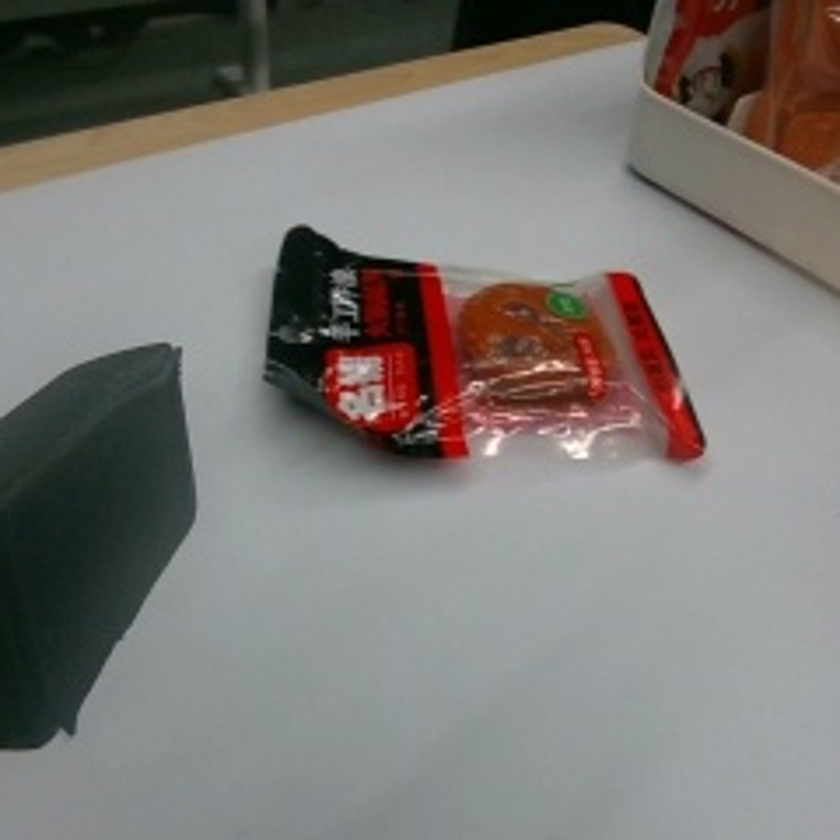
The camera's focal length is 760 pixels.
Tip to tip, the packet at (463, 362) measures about 0.155 meters.
